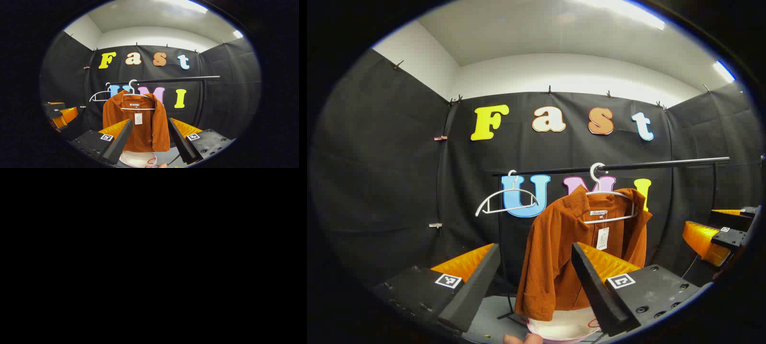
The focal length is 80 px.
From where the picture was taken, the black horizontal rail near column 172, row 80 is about 11.5 inches away.
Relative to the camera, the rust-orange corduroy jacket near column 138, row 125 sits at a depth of 16.3 inches.
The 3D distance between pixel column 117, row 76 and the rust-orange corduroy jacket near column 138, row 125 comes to 31.9 inches.
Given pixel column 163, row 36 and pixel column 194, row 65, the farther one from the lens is pixel column 163, row 36.
